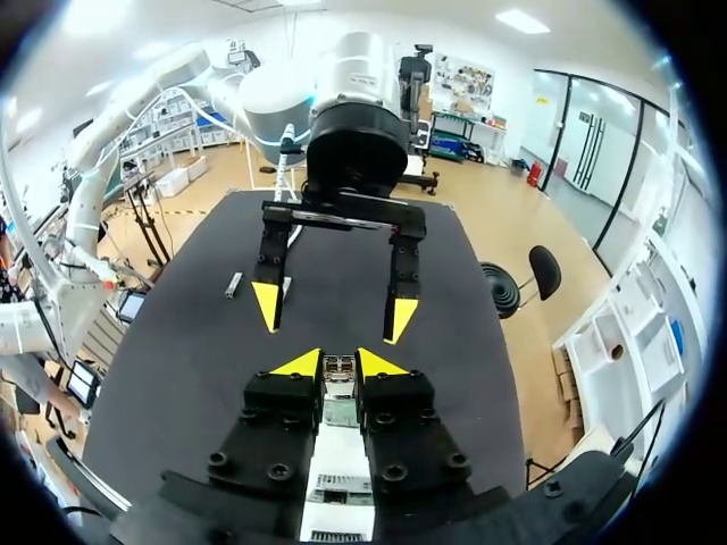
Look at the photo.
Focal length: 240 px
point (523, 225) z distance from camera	2.03 m
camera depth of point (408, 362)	0.31 m
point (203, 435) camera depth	0.21 m
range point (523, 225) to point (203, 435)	2.81 m
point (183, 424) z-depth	0.21 m
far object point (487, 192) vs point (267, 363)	point (487, 192)
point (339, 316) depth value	0.37 m
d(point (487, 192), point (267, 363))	3.03 m
